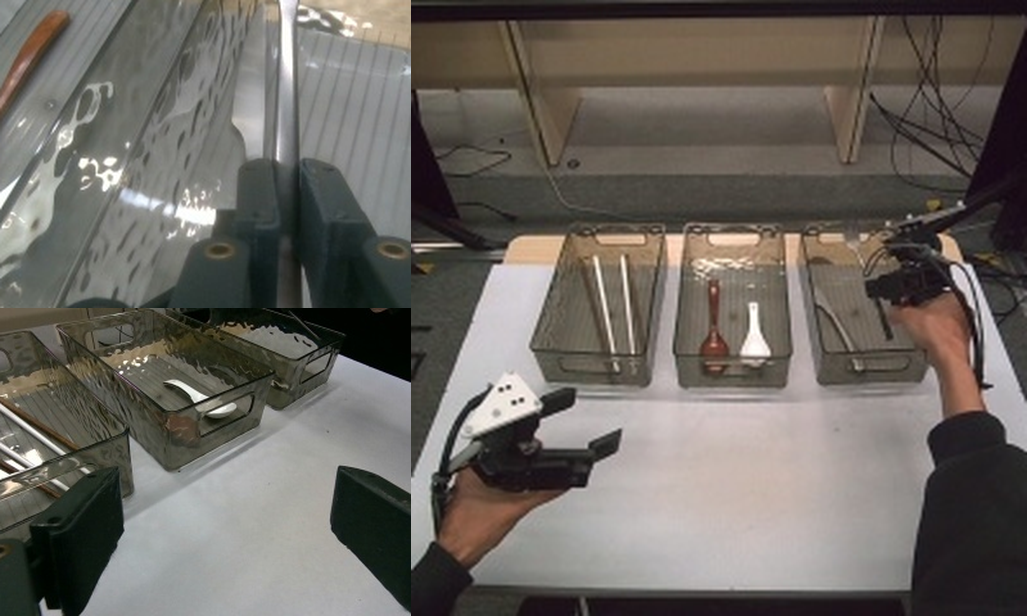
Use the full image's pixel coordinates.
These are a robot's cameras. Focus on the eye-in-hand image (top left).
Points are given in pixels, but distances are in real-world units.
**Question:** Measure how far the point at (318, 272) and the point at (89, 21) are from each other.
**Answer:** About 28cm.

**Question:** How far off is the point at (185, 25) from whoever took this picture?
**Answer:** About 25cm.

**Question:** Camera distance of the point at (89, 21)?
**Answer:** About 30cm.

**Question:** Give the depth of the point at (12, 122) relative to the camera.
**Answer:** About 27cm.

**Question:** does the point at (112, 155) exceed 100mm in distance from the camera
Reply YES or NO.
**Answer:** YES.

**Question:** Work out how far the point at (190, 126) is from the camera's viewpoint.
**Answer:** About 21cm.

